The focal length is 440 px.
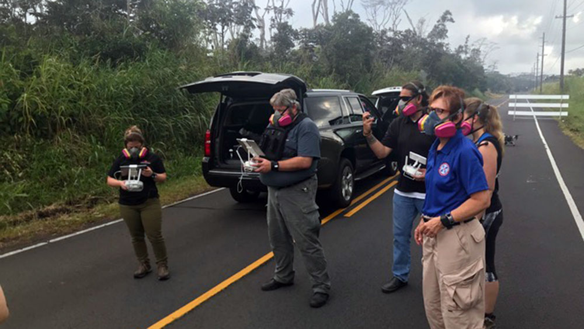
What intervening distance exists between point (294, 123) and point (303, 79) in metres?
16.0

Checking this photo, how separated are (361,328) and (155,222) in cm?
224

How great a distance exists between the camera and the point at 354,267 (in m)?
4.63

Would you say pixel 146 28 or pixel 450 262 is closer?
pixel 450 262

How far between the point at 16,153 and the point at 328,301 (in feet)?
22.7

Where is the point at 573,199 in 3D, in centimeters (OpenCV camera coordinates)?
(480, 60, 754)

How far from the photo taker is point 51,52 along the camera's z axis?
10875 mm

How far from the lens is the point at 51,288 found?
4336 millimetres

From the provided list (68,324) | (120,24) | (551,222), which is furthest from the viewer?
(120,24)

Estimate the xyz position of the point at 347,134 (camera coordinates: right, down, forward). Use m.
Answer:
(0.90, -0.48, 7.17)

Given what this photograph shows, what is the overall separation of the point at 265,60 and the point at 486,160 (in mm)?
19096

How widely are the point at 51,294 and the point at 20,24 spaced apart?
36.1 feet

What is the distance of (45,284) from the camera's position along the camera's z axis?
443cm

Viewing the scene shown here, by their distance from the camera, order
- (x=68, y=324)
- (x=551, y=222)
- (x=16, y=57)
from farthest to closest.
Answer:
(x=16, y=57) → (x=551, y=222) → (x=68, y=324)

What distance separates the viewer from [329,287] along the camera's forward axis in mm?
3910

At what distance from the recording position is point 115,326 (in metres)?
3.55

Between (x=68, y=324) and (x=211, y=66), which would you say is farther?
(x=211, y=66)

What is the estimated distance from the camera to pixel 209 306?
151 inches

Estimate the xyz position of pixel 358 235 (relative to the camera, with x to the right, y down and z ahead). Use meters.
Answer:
(0.86, 0.91, 5.69)

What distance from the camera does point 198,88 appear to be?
5.97 metres

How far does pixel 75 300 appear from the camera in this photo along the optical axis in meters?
4.06

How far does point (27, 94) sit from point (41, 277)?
528 cm

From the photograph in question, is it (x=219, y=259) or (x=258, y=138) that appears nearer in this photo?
(x=219, y=259)
